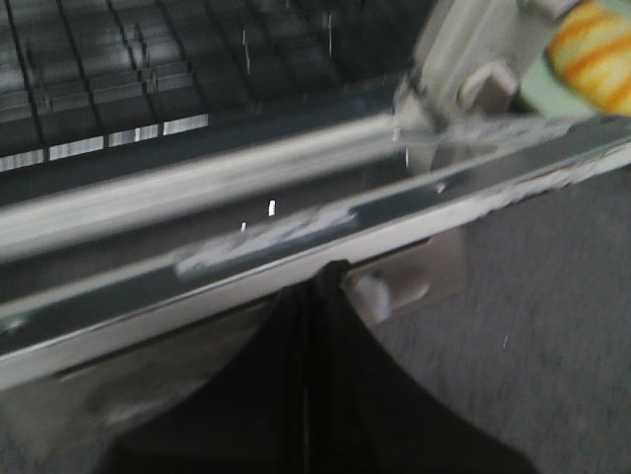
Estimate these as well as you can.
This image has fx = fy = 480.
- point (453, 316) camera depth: 27.4 centimetres
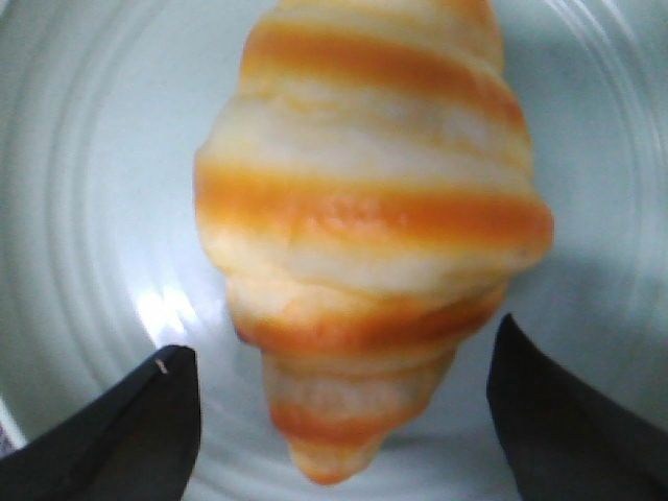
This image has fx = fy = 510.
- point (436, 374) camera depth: 12.3 centimetres
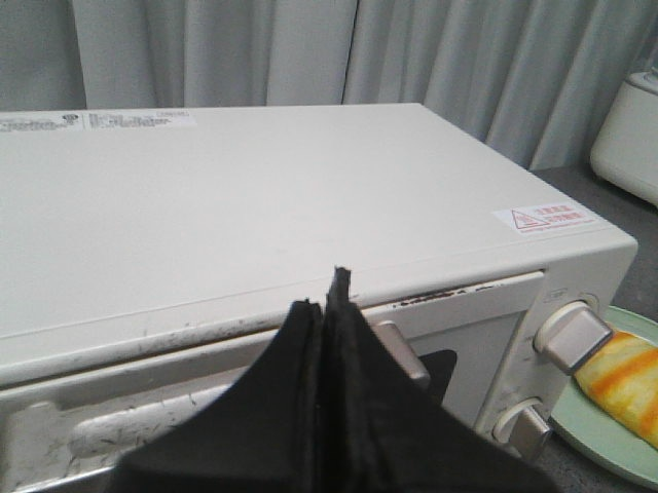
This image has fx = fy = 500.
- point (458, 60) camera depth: 64.8 centimetres
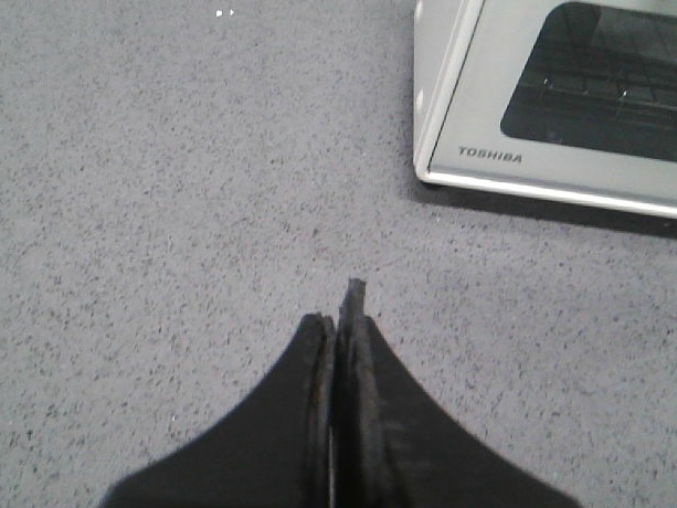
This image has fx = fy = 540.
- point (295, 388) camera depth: 8.8 centimetres
